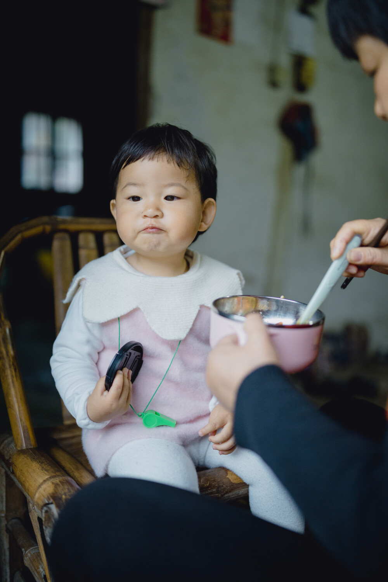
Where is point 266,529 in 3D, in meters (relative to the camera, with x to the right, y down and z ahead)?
(0.09, 0.29, 0.54)

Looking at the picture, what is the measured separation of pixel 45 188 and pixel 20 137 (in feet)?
2.22

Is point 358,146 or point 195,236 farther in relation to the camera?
point 358,146

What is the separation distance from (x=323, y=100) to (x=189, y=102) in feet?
3.44

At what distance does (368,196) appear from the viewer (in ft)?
10.2

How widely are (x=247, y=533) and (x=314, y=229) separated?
2.50 m

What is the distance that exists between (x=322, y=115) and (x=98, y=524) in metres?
2.73

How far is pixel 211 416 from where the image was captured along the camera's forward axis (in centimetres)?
81

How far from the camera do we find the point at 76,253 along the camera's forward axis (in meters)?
2.34

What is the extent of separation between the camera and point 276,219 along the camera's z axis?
8.65ft

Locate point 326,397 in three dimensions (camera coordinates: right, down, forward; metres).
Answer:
(0.75, 0.61, 2.51)

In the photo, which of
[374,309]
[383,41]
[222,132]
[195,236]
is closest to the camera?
[383,41]

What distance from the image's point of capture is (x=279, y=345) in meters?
0.53

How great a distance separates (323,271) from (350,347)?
0.54 m

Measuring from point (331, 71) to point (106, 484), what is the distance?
9.32 feet

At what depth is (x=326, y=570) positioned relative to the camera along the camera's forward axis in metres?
0.55

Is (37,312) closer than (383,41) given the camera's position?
No

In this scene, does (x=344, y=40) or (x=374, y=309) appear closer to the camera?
(x=344, y=40)

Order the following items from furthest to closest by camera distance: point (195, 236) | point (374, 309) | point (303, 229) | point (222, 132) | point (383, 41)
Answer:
point (374, 309) → point (303, 229) → point (222, 132) → point (195, 236) → point (383, 41)

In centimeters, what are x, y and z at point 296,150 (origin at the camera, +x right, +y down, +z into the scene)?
(61, -83, 262)

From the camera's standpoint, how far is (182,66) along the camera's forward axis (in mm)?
2053

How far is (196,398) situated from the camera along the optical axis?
894 millimetres

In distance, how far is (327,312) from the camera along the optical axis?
2.98 metres
